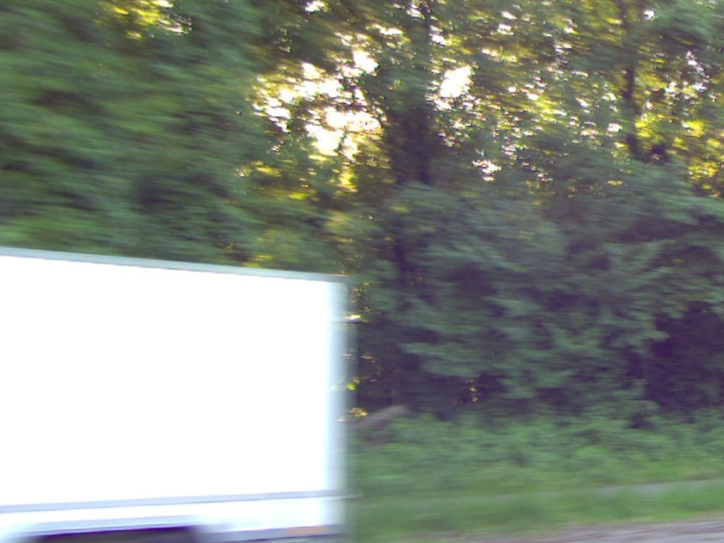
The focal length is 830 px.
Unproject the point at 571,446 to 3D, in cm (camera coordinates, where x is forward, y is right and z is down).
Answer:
(1424, 371, 298)

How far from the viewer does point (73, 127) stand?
1068cm

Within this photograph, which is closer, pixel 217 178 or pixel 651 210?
pixel 217 178

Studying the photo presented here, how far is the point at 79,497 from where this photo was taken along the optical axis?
18.2 feet

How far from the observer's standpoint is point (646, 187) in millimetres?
15132

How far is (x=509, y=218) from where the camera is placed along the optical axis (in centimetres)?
1522

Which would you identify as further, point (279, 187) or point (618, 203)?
point (279, 187)

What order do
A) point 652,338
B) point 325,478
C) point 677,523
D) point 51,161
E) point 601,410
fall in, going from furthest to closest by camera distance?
point 652,338 > point 601,410 > point 51,161 > point 677,523 > point 325,478

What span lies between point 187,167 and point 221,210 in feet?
2.64

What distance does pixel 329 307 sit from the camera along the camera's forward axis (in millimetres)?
6238

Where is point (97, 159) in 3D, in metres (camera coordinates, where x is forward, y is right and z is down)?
(11.31, -3.20, -1.30)

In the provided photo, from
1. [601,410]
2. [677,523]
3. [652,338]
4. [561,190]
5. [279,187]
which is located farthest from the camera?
[652,338]

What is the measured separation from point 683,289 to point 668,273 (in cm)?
69

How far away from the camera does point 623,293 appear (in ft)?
52.3

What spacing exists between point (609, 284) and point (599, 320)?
3.73 feet

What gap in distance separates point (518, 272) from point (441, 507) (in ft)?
22.6

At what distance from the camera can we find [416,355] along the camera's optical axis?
16977mm

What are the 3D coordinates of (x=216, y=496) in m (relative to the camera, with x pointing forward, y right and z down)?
(5.84, -0.98, 1.49)

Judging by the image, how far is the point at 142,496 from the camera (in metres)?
5.68

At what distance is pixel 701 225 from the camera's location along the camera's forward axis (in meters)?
15.3

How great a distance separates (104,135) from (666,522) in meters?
8.11

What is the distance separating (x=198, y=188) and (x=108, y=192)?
215cm
